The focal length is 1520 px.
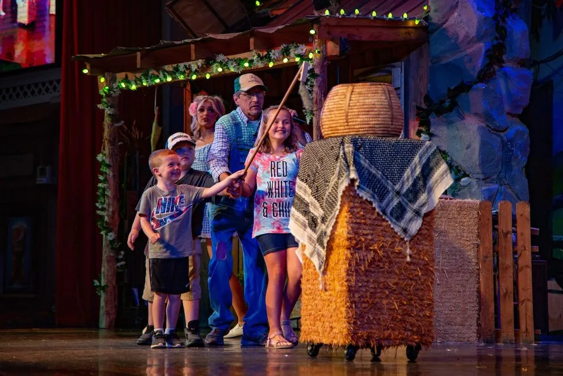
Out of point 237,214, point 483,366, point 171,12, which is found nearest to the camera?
point 483,366

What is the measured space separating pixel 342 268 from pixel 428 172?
0.84 meters

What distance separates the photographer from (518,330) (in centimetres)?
1276

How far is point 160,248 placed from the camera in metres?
10.4

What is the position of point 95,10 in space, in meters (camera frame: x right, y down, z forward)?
(-2.62, -2.50, 21.53)

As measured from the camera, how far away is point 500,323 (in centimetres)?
1267

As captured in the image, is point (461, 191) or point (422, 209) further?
point (461, 191)

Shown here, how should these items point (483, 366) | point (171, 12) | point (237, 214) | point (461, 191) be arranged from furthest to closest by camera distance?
point (171, 12) → point (461, 191) → point (237, 214) → point (483, 366)

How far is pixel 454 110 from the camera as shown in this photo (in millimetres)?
16841

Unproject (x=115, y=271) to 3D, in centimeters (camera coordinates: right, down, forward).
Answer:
(-197, 99, 1812)

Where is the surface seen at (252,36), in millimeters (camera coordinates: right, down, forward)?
(-297, -1544, 15600)

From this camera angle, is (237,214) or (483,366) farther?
(237,214)

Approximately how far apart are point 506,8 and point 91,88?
21.3 feet

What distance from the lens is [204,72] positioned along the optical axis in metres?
16.7

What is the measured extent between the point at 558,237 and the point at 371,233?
9485 mm

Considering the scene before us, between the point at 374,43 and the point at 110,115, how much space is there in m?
3.23

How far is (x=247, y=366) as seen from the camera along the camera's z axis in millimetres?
7694

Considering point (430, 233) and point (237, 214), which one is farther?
point (237, 214)

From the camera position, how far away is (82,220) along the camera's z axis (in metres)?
20.7

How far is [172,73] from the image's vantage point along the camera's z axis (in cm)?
1705

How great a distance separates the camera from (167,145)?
471 inches

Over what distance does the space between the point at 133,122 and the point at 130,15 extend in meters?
1.85

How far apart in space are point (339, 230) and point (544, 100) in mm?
9874
